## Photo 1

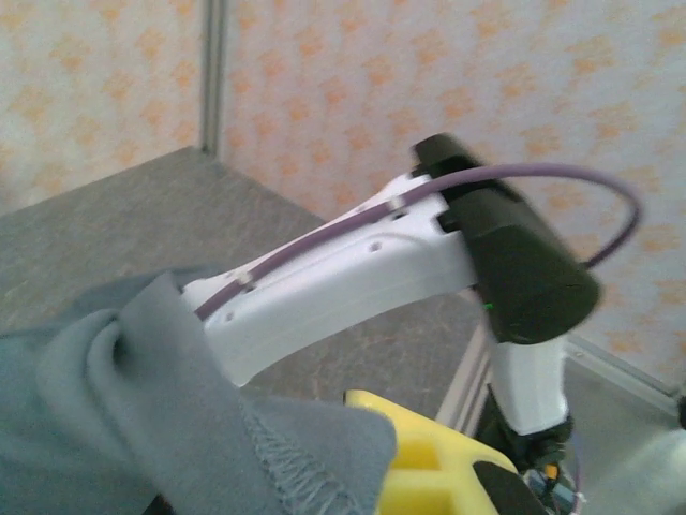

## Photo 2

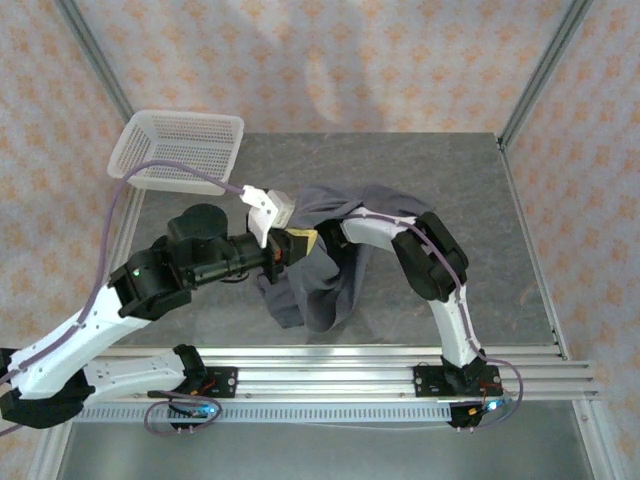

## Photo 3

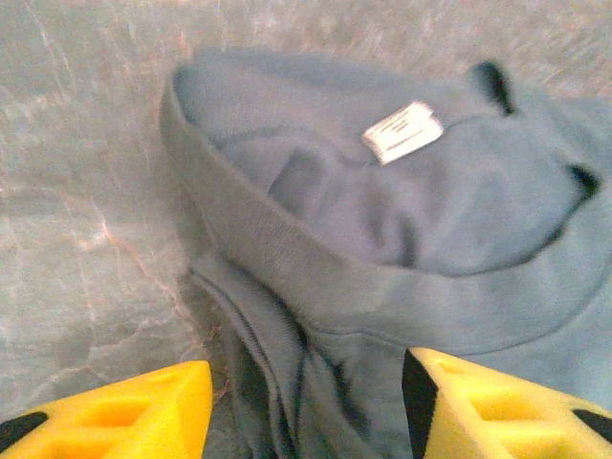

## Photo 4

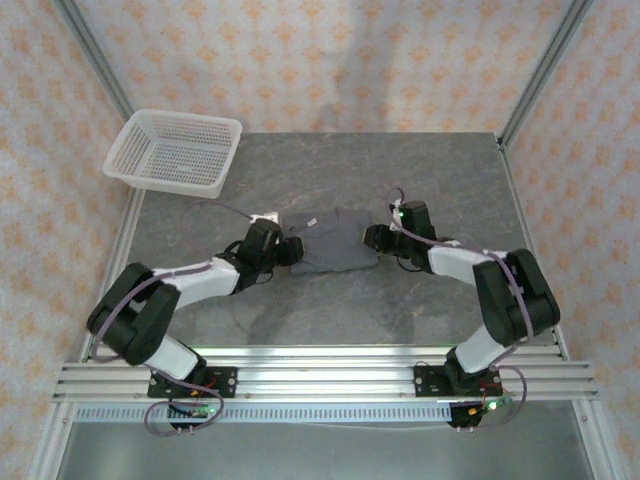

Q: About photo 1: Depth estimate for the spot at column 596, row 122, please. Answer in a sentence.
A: From the lens, the spot at column 596, row 122 is about 58.0 cm away.
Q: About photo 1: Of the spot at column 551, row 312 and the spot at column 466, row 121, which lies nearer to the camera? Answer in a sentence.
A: Of the spot at column 551, row 312 and the spot at column 466, row 121, the lower depth value goes to the spot at column 551, row 312.
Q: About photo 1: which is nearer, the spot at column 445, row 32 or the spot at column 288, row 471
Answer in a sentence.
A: Of the spot at column 445, row 32 and the spot at column 288, row 471, the one in front from the camera's view is the spot at column 288, row 471.
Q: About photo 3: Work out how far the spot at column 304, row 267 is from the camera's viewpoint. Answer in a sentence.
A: The depth of the spot at column 304, row 267 is 11.2 cm.
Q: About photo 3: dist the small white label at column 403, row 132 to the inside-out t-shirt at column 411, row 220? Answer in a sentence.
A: As the crow flies, the small white label at column 403, row 132 to the inside-out t-shirt at column 411, row 220 is 4.0 cm.
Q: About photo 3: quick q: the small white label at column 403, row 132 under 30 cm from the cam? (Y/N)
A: Y
